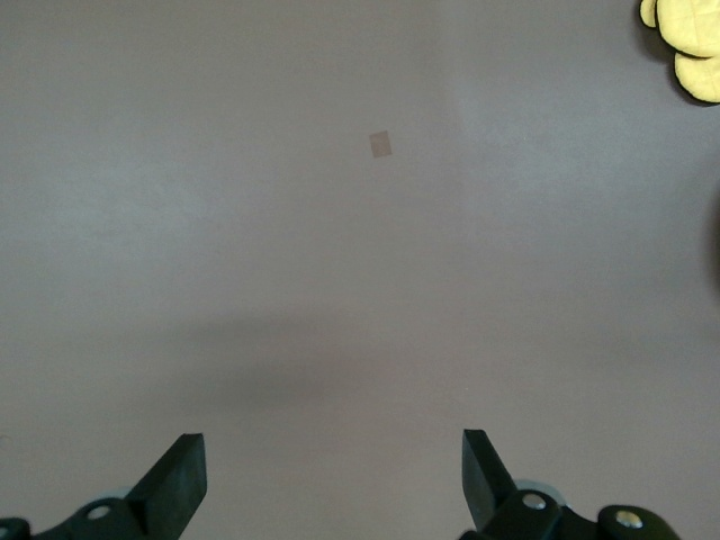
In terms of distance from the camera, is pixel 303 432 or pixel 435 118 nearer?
pixel 435 118

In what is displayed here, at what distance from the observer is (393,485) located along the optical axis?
1.938ft

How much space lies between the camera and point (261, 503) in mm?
609

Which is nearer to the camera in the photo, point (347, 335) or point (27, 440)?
point (347, 335)

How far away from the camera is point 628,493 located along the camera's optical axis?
1.857 ft

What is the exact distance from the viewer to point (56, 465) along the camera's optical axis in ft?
2.062

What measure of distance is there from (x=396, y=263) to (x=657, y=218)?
1.061ft

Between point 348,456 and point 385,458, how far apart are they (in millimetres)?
51

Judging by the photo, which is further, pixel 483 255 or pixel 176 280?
pixel 176 280

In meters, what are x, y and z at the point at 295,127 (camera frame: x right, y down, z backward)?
(-0.087, -0.187, -0.552)

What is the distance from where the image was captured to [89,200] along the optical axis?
58.4cm

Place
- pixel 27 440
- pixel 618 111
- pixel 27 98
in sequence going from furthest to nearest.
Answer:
pixel 27 440
pixel 27 98
pixel 618 111

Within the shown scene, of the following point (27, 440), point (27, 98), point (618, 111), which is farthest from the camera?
point (27, 440)

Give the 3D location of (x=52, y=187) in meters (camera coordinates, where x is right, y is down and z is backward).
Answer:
(-0.423, -0.119, -0.586)

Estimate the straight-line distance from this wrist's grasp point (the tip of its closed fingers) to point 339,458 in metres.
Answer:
0.469

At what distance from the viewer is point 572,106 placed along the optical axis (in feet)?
1.716

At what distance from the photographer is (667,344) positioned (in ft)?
1.780

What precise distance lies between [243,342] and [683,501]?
61.1 cm

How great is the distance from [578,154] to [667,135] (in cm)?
10.5

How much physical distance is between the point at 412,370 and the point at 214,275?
11.47 inches

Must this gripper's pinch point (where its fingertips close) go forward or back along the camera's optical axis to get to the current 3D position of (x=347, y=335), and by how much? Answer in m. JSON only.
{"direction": "forward", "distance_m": 0.410}

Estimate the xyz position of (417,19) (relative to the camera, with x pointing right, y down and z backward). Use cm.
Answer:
(6.6, -31.1, -52.7)

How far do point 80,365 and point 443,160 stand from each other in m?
0.572

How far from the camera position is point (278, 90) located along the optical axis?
21.61 inches

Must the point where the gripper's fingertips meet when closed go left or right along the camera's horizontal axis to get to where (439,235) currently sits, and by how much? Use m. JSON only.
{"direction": "right", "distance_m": 0.106}

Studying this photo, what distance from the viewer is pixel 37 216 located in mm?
592

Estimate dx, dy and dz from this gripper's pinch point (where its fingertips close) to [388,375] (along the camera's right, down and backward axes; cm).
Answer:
(4.3, 7.0, -41.1)
